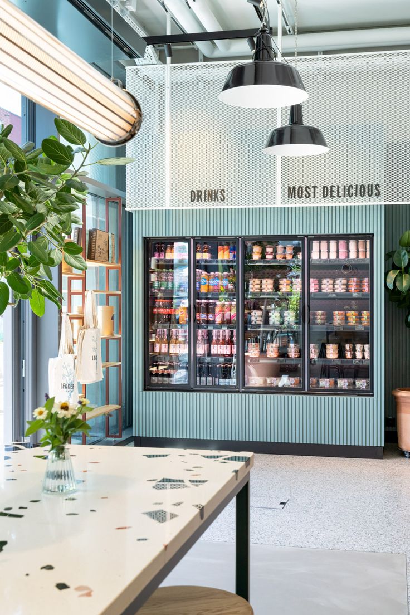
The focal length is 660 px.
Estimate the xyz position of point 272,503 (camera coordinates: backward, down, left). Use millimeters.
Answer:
(-5098, 1523, -522)

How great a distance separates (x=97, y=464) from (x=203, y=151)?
438 centimetres

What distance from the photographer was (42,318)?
5801mm

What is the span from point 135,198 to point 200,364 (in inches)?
75.2

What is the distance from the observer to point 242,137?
620 cm

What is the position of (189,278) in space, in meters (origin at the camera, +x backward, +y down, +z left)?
(-6.98, -0.31, 0.16)

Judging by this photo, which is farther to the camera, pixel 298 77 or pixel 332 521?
pixel 332 521

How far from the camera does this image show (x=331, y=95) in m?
5.92

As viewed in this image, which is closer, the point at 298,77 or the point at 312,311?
the point at 298,77

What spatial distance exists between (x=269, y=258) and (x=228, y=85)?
150 inches

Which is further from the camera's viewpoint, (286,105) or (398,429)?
(398,429)

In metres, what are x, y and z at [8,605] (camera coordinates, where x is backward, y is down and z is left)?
(-1.24, 0.56, 0.37)

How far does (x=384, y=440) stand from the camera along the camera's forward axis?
726 centimetres

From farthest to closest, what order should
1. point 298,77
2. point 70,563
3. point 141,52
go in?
1. point 141,52
2. point 298,77
3. point 70,563

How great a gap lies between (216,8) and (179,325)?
3.21 metres

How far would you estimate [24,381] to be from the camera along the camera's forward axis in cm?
566

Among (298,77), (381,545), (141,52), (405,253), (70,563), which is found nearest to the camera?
(70,563)

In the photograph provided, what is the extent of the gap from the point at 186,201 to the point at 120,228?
2.49ft

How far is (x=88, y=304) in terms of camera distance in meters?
5.45

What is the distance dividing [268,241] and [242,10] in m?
2.29

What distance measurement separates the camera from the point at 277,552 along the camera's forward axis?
4.05m

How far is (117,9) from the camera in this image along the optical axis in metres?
5.07

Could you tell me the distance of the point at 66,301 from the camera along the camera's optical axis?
5910 mm
